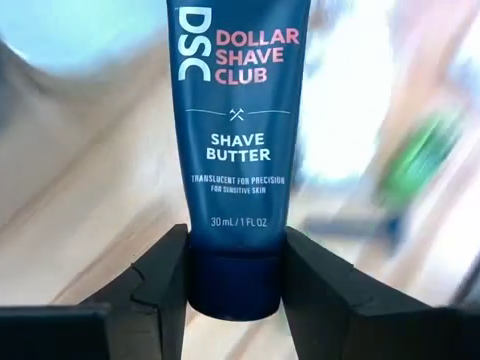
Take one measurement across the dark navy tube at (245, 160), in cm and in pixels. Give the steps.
True span ≈ 3.1 cm
Endpoints: (180, 160), (292, 160)
Span in the image = 292 - 180 = 112 px
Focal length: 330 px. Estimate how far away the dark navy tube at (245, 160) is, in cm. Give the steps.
Depth = focal length * true span / span in the image = 330 * 3.1 / 112 = 9.1 cm
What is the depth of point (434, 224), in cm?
35.0
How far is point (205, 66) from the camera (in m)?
0.086
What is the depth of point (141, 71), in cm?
23.5
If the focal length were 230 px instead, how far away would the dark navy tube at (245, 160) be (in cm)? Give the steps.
Depth = focal length * true span / span in the image = 230 * 3.1 / 112 = 6.4 cm
